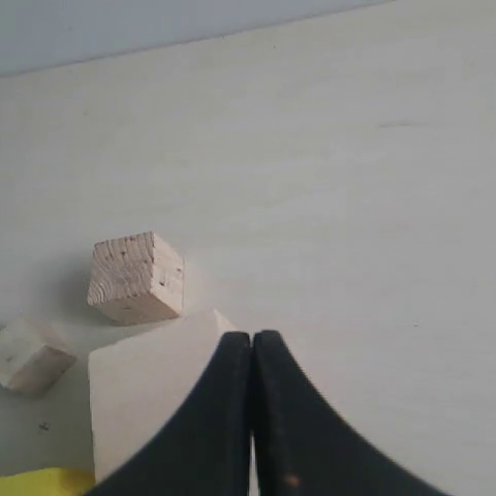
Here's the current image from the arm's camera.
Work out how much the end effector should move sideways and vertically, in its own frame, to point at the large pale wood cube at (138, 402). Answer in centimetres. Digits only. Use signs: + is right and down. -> [-5.7, 11.0]
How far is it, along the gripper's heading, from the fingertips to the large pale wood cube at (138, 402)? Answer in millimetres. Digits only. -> 125
